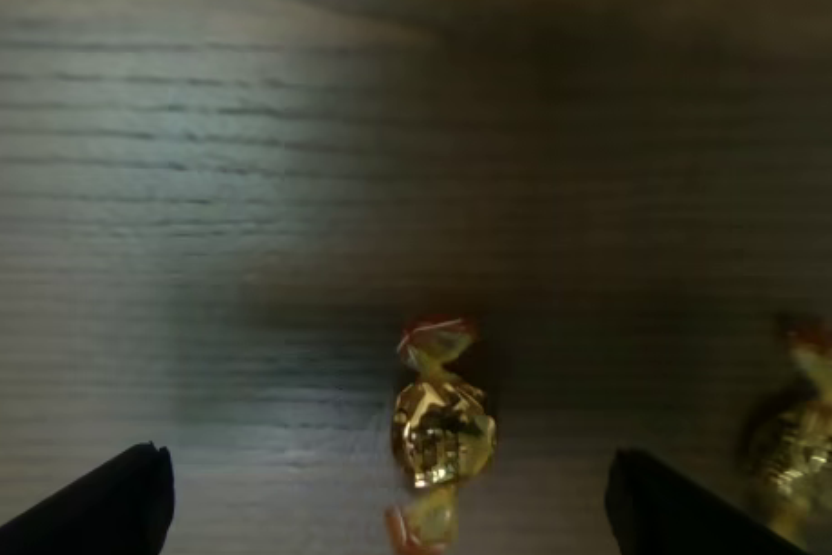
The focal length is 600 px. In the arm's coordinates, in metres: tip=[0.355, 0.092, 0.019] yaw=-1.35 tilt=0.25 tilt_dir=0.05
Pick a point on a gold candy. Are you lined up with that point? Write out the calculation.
Gold candy: pixel (443, 430)
Where the gripper would land: (395, 384)
Gap right in the picture ~ 0.010 m
Gap up in the picture ~ -0.006 m
Picture right, in the arm's axes = (cos(yaw), sin(yaw)) = (cos(-1.35), sin(-1.35)) = (0.219, -0.976)
Picture up, in the arm's axes = (-sin(yaw), cos(yaw)) = (0.976, 0.219)
Move = gap right * picture right + gap up * picture up = 0.010 * (0.219, -0.976) + (-0.006) * (0.976, 0.219) = (-0.004, -0.011) m
New position = tip + move = (0.355, 0.092) + (-0.004, -0.011) = (0.351, 0.081) m
Length of the move = sqrt((-0.004)**2 + (-0.011)**2) = 0.012 m
Lined up (within 0.02 m)? 0.012 < 0.02, so yes
